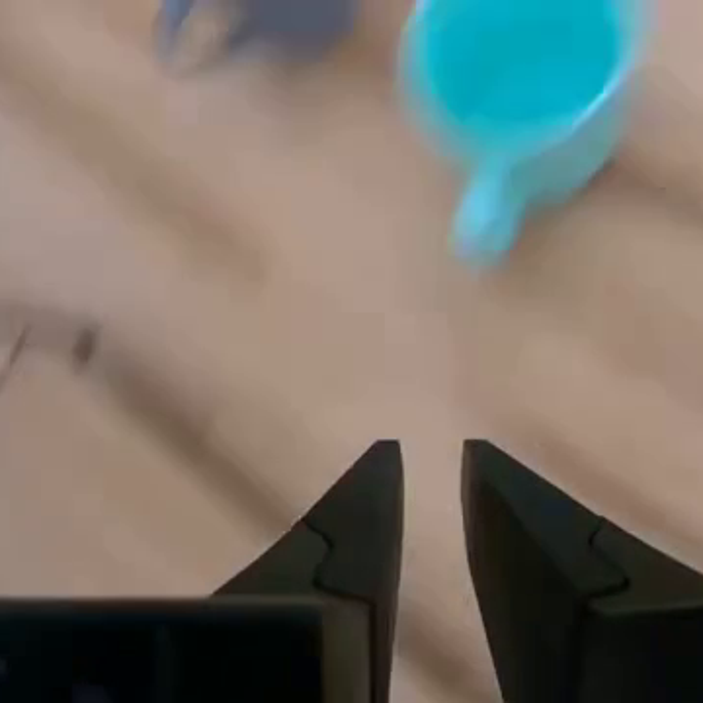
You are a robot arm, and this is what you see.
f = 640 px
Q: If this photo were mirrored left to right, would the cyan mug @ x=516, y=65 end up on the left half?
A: Yes
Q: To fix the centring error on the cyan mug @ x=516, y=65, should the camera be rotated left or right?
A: Right
